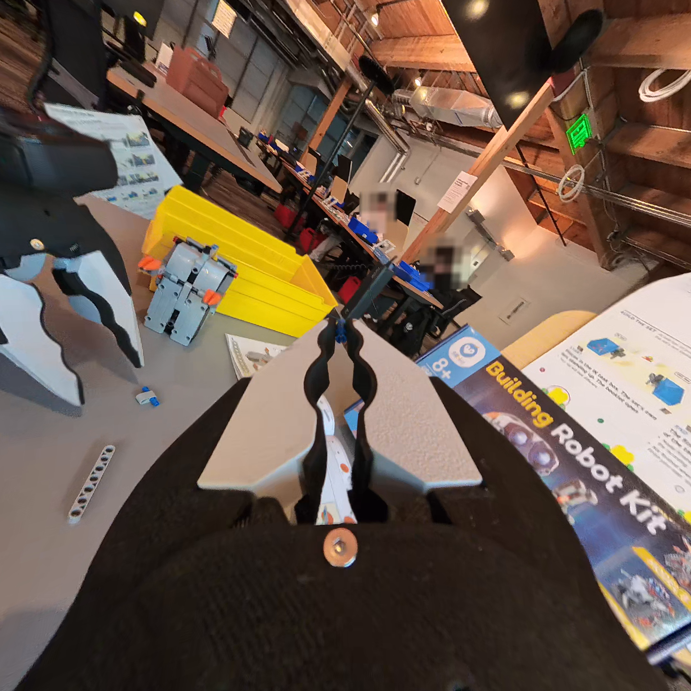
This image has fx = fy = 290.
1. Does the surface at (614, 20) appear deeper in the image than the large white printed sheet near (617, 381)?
yes
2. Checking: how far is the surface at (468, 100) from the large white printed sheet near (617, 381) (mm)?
about 5041 mm
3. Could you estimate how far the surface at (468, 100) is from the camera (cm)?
about 390.0 cm
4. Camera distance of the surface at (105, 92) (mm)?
about 1336 mm
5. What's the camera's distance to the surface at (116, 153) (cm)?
about 117.3 cm
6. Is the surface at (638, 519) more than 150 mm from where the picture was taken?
yes
